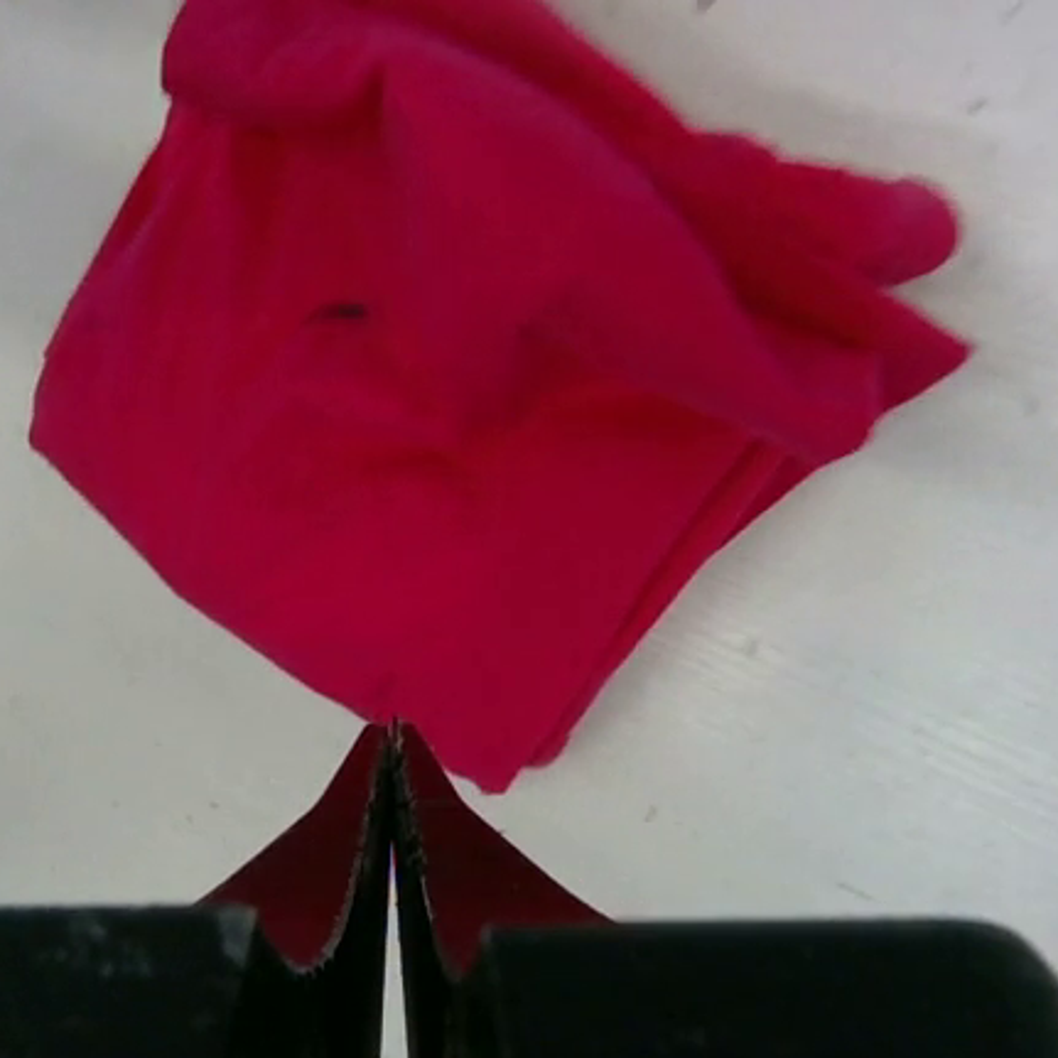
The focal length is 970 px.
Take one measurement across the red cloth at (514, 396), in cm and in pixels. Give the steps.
Physical size ~ 20.3 cm
Endpoints: (122, 210), (756, 511)
Size in the image = sqrt((756 - 122)**2 + (511 - 210)**2) = 702 px
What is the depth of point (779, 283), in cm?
21.8
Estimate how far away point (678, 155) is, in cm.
22.0
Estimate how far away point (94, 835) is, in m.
0.418
